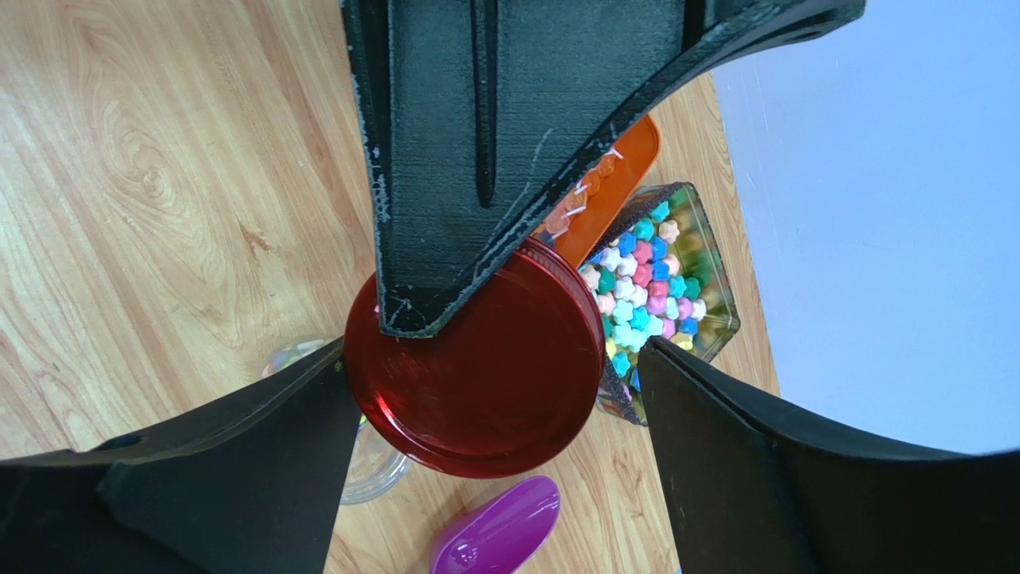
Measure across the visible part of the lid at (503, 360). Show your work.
True size ≈ 6.2 cm
Endpoints: (356, 396), (603, 336)
Size in pixels = √((603 - 356)² + (396 - 336)²) = 254 px
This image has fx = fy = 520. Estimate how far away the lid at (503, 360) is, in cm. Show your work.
Distance from the camera = focal length · true size / size in pixels = 520 · 6.2 / 254 = 12.7 cm
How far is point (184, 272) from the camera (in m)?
0.313
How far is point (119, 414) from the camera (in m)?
0.300
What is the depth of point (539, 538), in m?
0.406
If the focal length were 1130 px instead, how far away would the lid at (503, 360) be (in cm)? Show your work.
Distance from the camera = focal length · true size / size in pixels = 1130 · 6.2 / 254 = 27.6 cm
